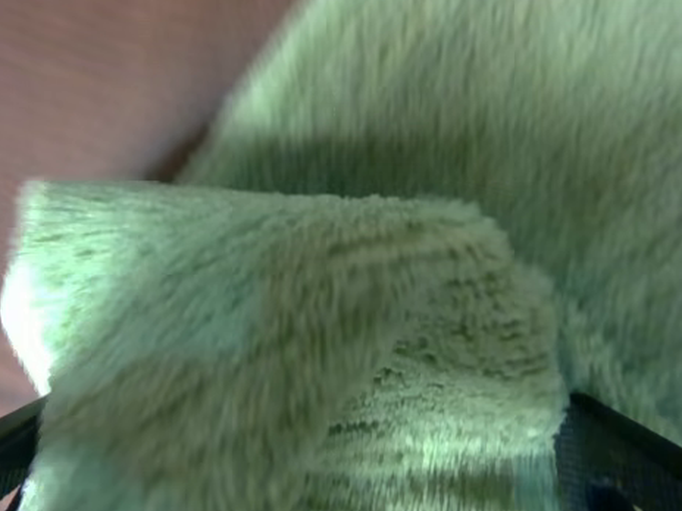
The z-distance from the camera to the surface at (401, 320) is 8.7 centimeters.
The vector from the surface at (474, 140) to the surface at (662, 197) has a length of 3.6 centimeters.
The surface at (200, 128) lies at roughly 11.2 centimeters from the camera.
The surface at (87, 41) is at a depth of 11.4 centimeters.
